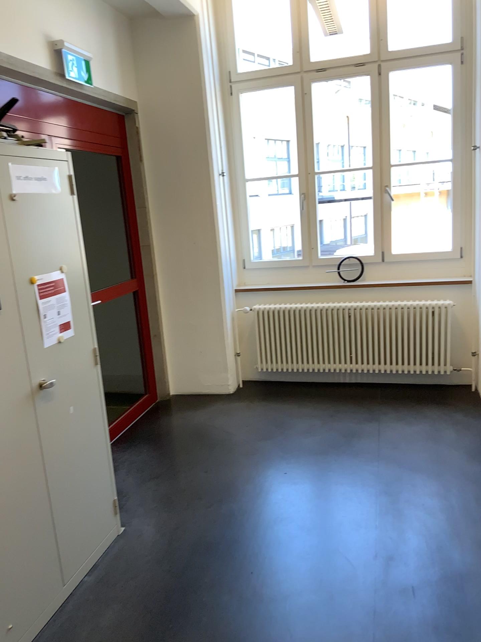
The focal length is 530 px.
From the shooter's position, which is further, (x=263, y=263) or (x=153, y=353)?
(x=263, y=263)

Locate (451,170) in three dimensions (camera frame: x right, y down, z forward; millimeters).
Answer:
(1699, -1150, 4285)

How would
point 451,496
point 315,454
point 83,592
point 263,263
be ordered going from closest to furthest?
point 83,592 → point 451,496 → point 315,454 → point 263,263

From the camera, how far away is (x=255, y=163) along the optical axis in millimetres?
4742

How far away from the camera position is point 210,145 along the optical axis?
4.26 meters

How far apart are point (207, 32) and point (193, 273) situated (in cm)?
190

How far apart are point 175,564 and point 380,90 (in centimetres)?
376

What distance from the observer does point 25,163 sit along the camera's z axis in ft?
6.89

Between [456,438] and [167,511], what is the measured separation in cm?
190

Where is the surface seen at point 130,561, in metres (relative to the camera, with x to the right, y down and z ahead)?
(-0.51, 1.16, 2.50)

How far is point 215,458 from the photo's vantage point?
3457 mm

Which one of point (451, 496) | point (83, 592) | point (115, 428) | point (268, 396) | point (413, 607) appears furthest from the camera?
point (268, 396)

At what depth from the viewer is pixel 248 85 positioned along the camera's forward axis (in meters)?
4.53

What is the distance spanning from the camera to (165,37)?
13.5ft

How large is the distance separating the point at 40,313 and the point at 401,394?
3.13 m

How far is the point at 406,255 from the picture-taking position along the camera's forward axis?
4613 millimetres

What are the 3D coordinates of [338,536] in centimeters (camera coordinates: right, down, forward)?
(47, 107, 256)

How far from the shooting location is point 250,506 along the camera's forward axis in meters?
2.88

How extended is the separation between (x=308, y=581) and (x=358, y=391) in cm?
237

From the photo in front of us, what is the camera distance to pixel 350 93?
4457 mm

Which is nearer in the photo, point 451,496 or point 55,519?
point 55,519

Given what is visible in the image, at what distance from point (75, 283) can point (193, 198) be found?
215cm

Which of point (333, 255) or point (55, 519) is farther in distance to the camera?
point (333, 255)
